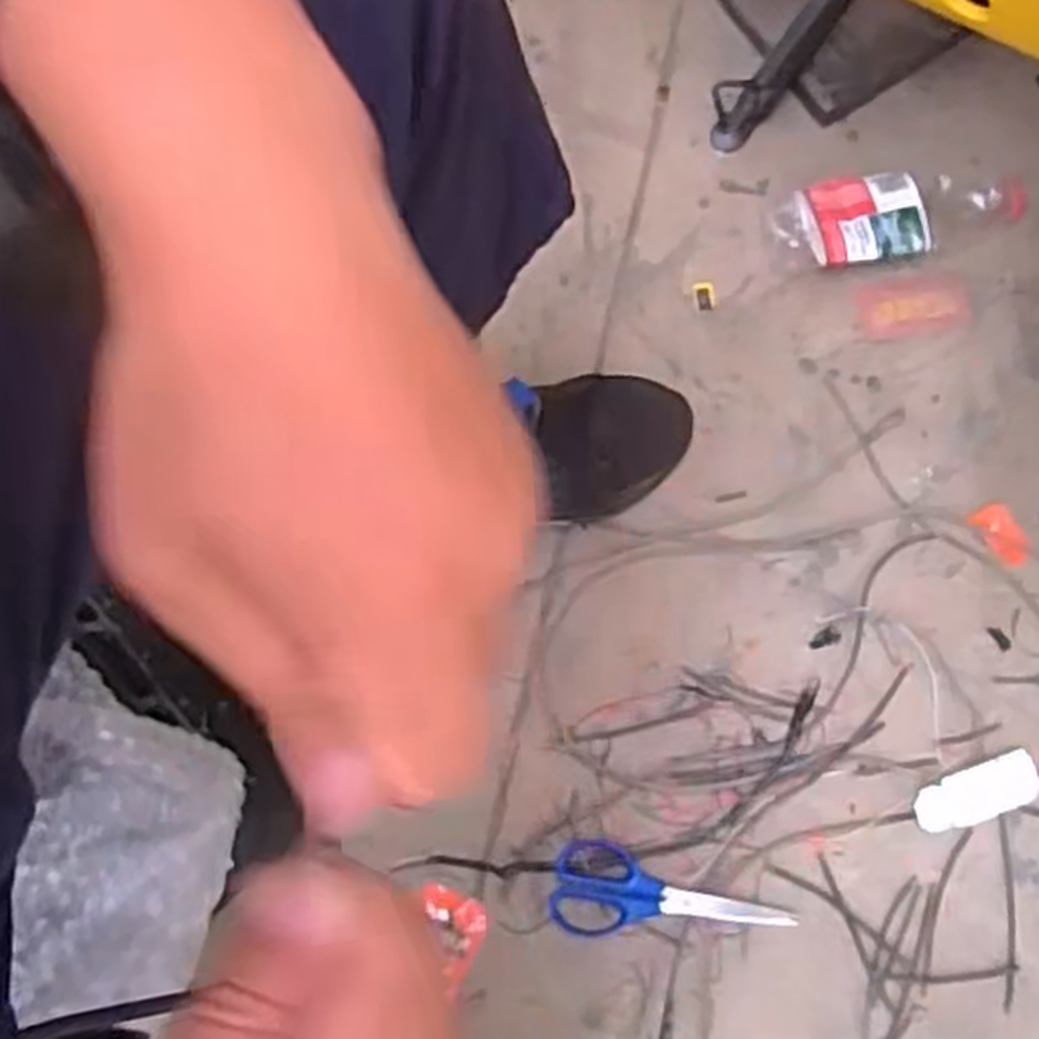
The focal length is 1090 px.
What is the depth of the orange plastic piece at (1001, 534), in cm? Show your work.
Endpoints: (980, 507), (1025, 562)
Physical size ≈ 5.4 cm
Size in pixels = √((1025 - 980)² + (562 - 507)²) = 71 px
Distance = focal length · physical size / size in pixels = 1090 · 5.4 / 71 = 82.9 cm
